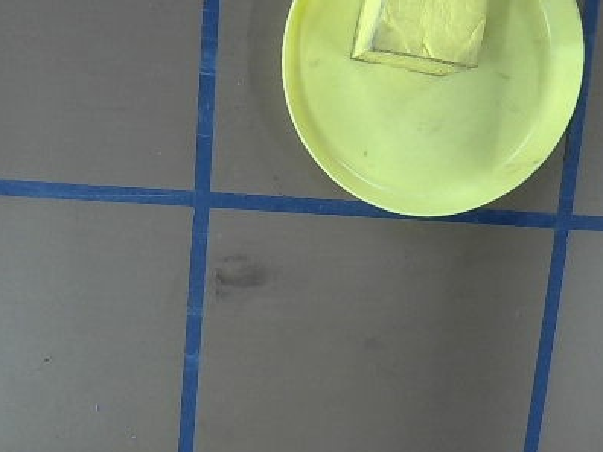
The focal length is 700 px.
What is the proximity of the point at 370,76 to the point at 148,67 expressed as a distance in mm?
136

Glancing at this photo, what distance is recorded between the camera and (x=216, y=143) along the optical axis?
43.6 cm

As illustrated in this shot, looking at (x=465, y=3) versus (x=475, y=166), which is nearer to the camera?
(x=465, y=3)

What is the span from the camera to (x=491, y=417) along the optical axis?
485 mm

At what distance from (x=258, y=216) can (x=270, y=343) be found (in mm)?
84

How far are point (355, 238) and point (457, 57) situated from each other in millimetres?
130

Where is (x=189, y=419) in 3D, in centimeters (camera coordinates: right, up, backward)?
(-7.4, -12.8, -45.8)

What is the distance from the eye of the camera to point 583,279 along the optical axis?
0.480 m

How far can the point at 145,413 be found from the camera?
453 mm

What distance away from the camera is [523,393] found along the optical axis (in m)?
0.486

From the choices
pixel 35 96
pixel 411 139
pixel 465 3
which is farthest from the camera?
pixel 411 139

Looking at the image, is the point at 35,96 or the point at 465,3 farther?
the point at 35,96

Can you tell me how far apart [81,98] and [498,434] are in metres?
0.354

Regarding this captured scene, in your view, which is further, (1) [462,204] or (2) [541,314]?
(2) [541,314]

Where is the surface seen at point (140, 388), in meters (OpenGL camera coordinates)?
(-0.105, -0.106, -0.451)

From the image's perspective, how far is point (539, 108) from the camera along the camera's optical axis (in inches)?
17.95

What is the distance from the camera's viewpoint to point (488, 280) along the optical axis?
0.472 m

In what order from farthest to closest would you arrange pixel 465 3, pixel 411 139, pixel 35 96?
pixel 411 139 > pixel 35 96 > pixel 465 3

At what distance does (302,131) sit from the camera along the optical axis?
42.5 cm

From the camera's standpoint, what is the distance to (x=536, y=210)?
46.9cm

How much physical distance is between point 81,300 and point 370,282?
186mm

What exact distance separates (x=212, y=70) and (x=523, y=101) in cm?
19.6

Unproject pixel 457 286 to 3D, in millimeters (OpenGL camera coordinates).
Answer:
(103, -40, -469)
